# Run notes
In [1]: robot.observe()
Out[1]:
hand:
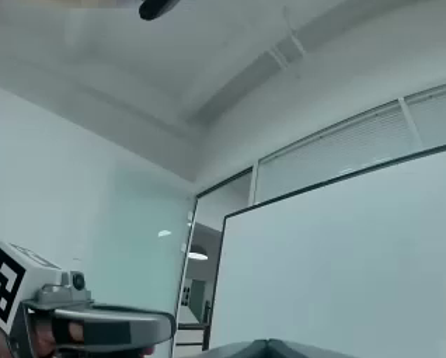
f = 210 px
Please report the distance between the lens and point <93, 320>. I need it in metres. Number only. 0.143
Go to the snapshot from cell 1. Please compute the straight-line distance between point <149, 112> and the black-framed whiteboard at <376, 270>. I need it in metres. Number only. 2.742
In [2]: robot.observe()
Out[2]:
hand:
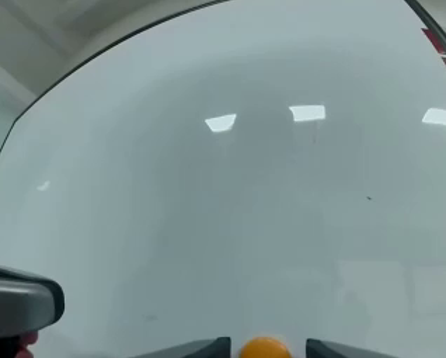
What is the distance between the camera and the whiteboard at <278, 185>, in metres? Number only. 0.141
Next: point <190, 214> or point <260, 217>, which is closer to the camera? point <260, 217>
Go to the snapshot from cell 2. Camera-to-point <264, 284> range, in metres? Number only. 0.113
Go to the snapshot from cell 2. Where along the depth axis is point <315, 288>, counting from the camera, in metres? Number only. 0.100
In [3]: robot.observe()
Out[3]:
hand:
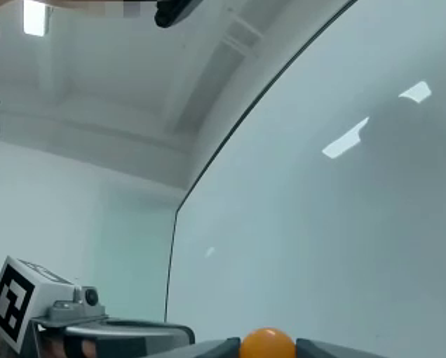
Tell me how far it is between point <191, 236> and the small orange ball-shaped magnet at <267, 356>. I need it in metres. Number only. 0.636
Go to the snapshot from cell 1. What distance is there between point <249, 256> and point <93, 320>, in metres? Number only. 0.775
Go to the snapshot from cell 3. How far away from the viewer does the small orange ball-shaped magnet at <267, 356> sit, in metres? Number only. 0.079
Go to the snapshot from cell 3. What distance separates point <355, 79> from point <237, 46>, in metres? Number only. 1.906
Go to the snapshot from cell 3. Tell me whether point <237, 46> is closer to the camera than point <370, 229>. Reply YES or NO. NO.
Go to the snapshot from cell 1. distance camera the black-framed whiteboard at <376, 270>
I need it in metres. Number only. 0.434
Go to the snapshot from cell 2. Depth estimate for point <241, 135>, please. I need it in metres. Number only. 0.174
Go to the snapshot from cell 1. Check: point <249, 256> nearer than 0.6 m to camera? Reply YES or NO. NO.
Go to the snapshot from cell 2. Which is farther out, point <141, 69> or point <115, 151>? point <141, 69>
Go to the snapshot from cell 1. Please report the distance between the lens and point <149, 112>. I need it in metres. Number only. 2.618
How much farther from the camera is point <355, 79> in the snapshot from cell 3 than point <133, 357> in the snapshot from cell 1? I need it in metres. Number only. 0.080
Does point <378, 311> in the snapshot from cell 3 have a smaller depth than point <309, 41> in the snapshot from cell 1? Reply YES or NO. YES.
